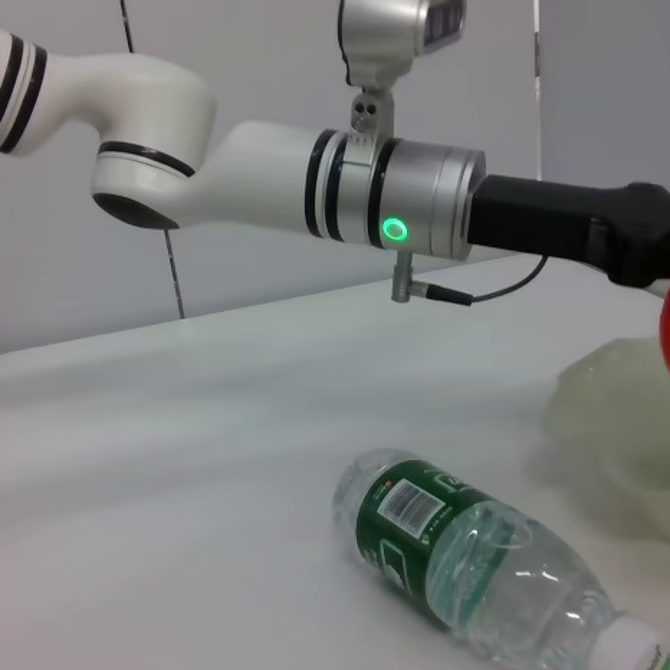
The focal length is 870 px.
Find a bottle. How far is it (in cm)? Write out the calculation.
Pixel: (478, 564)
Edge pixels: (460, 640), (541, 526)
Span in the image = √((541 - 460)² + (640 - 526)²) = 140 px
Physical span ≈ 6.0 cm
Depth = focal length × physical span / span in the image = 870 × 6.0 / 140 = 37.3 cm
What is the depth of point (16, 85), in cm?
45.3
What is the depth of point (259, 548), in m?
0.489
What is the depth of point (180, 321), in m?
0.870
